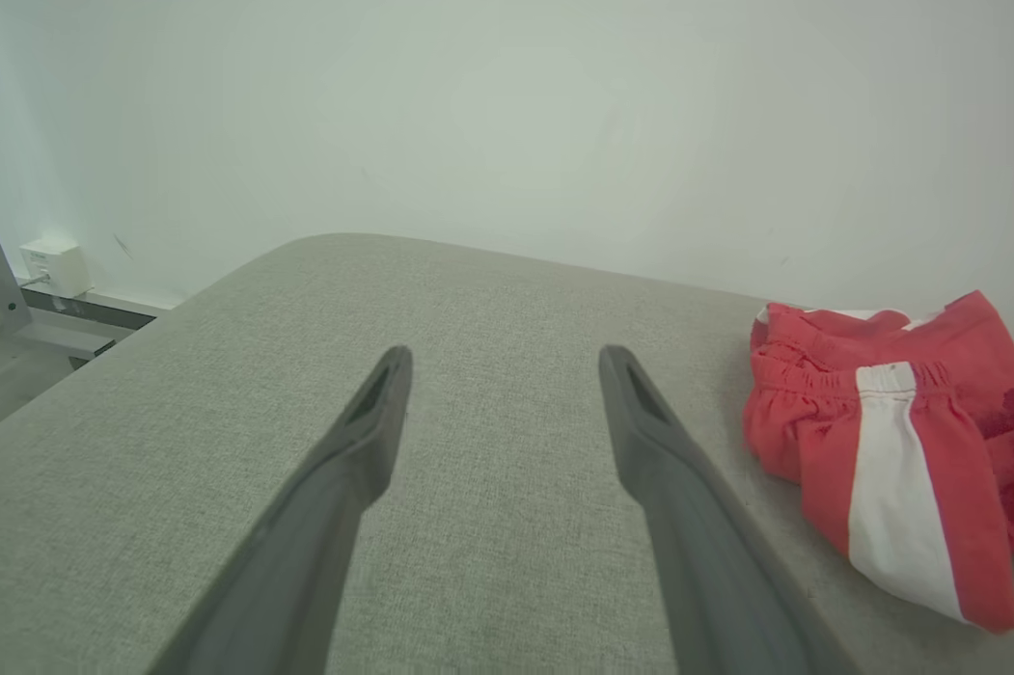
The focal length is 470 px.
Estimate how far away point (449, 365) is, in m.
0.308
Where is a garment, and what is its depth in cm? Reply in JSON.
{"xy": [899, 416], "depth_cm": 20.7}
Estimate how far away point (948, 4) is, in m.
0.460
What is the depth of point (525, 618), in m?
0.189
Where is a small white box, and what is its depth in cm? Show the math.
Position in the image: (50, 256)
Edges: (48, 240), (65, 296)
Apparent span = sqrt((65 - 48)^2 + (296 - 240)^2) = 59 px
Real span ≈ 10.3 cm
Distance from the camera = focal length * real span / apparent span = 470 * 10.3 / 59 = 82.1 cm
